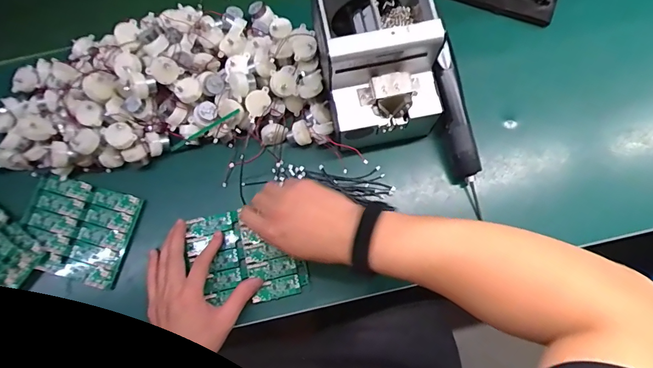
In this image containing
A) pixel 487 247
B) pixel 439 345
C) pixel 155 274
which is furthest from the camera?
pixel 439 345

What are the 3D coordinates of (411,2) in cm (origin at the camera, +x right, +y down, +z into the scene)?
(10.3, -21.9, 47.4)

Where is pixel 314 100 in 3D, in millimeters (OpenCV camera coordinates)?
(-16, -109, 510)

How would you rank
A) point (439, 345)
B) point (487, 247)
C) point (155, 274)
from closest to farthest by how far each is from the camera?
point (487, 247) < point (155, 274) < point (439, 345)

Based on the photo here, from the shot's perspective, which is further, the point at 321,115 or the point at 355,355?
the point at 355,355

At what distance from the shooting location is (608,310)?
0.265 metres

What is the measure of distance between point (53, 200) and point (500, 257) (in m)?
0.541

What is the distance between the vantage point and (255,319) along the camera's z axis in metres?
0.486

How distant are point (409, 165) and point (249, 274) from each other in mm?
253

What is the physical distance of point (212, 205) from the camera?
1.724ft

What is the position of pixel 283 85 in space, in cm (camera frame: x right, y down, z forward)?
(-5.4, -12.3, 49.1)

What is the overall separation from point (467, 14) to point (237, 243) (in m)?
0.455

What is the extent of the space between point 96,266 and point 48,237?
77mm

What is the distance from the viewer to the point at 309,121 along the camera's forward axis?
1.679ft

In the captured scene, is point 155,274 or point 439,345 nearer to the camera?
point 155,274

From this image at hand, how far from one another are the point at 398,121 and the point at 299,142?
0.131 metres

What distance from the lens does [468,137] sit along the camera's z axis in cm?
48.6

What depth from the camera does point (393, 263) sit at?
1.183 feet

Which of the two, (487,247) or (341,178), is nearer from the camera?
(487,247)

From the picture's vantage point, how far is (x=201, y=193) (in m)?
0.526

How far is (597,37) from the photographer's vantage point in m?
0.603

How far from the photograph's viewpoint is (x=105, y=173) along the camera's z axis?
0.523 m

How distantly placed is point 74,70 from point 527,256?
0.570m
